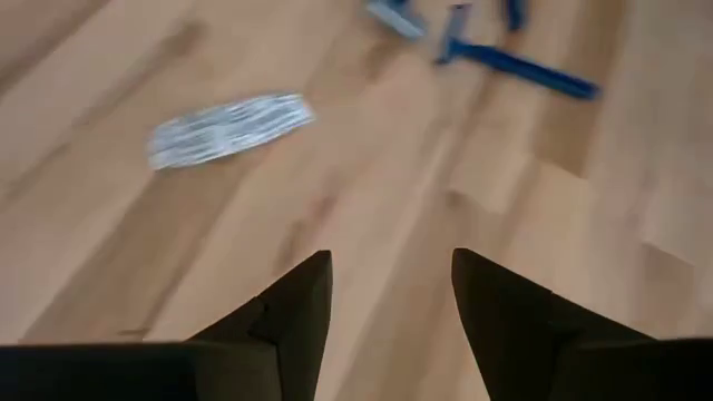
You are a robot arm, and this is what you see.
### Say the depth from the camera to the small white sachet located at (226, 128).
19.1 centimeters

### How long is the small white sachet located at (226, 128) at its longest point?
8.8 centimeters

